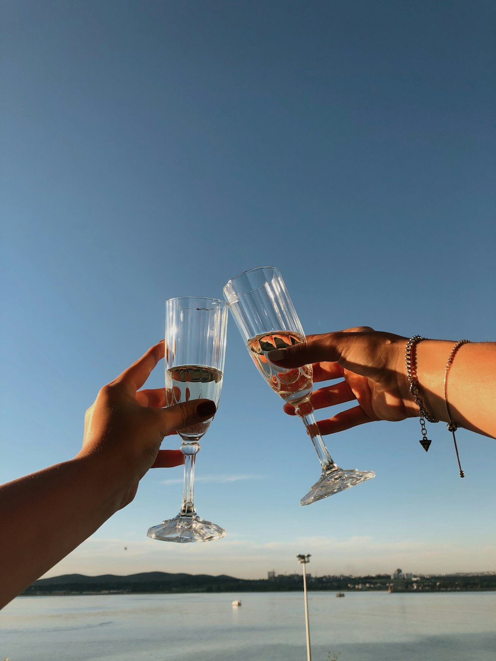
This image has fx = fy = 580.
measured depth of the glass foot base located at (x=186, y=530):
44.6 cm
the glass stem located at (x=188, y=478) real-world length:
6.1 cm
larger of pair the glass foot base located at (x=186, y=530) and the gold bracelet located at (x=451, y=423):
the gold bracelet
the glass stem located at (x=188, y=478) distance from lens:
48.6 cm
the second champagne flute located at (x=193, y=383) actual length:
20.7 cm
